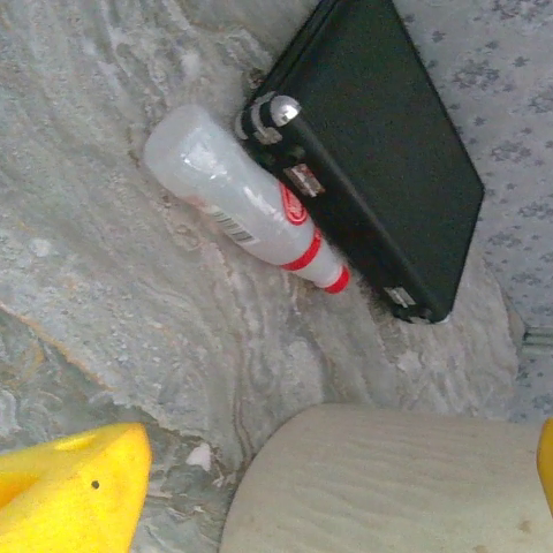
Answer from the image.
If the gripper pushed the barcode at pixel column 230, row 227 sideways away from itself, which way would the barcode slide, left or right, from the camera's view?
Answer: left
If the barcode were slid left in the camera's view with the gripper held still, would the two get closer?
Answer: no
